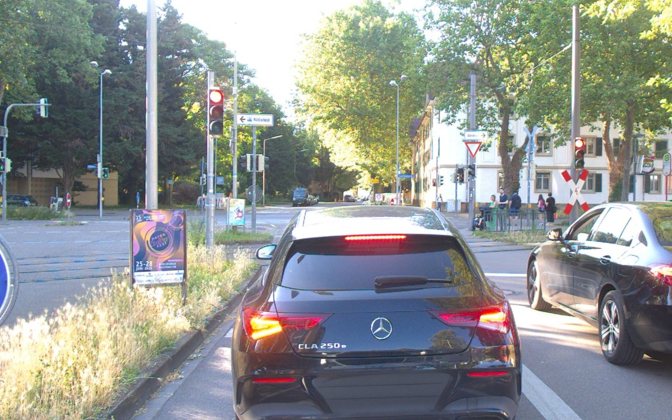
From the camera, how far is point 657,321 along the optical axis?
5487mm

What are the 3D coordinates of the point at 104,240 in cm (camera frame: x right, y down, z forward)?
(-749, 95, 2260)

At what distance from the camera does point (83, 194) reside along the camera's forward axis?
70240 mm

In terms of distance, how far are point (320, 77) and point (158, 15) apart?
57096 mm

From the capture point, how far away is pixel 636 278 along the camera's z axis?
576cm

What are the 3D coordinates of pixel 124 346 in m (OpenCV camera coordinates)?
(-1.74, 1.07, 5.76)

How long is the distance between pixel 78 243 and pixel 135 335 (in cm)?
1683

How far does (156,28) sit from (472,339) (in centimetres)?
615

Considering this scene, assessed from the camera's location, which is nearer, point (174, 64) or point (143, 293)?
point (143, 293)

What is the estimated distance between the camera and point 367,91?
60.8 meters

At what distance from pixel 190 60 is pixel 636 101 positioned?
138 feet

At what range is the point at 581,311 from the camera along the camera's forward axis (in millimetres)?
8198

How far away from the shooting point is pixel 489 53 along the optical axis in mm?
46455

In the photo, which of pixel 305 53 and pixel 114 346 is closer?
pixel 114 346

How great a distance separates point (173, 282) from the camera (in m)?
8.41

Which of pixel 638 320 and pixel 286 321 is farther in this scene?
pixel 638 320

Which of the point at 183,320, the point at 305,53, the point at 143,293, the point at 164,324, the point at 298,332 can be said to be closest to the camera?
the point at 298,332

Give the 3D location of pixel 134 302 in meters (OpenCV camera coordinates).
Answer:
(-2.21, 0.96, 7.65)

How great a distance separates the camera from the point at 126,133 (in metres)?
56.0

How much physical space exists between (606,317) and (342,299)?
3.80m

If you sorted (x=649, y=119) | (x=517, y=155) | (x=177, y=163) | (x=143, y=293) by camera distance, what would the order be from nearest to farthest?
(x=143, y=293) → (x=649, y=119) → (x=517, y=155) → (x=177, y=163)

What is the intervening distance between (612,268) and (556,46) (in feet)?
101

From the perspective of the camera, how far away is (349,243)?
13.6ft
